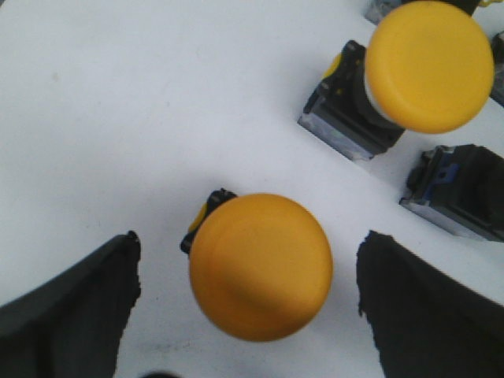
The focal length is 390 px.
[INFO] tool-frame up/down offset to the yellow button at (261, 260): up 0.6 in
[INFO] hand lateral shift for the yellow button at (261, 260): right 0.1 in
